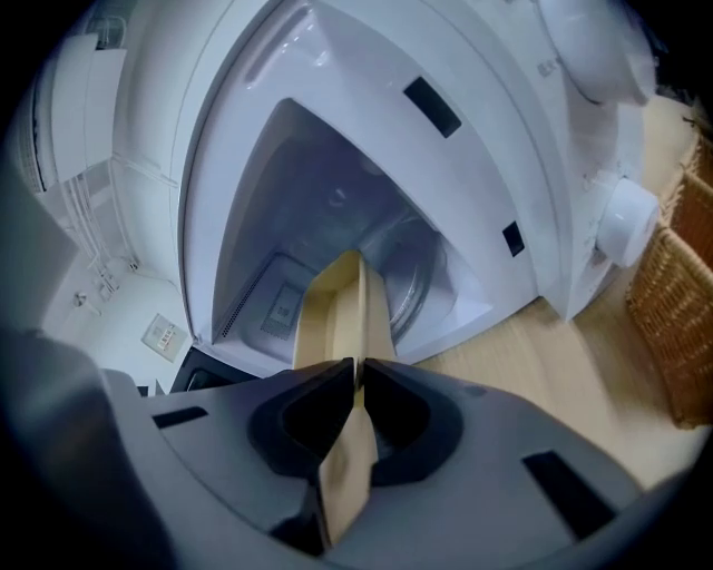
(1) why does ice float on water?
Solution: ice is less dense than liquid water, so it floats.
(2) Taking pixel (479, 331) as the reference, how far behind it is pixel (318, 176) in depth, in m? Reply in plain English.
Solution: Relative to the camera, pixel (318, 176) is deeper than pixel (479, 331) by 0.142 metres.
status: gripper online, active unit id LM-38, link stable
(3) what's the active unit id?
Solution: LM-38
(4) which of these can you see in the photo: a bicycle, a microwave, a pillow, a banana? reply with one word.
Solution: microwave
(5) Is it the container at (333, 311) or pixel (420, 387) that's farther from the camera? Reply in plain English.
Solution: Between the container at (333, 311) and pixel (420, 387), the greater distance from the camera belongs to the container at (333, 311).
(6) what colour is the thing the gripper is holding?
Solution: tan
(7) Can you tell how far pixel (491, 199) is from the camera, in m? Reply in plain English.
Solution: The z-distance from the camera to pixel (491, 199) is 0.065 metres.
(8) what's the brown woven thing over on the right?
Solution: a wicker basket
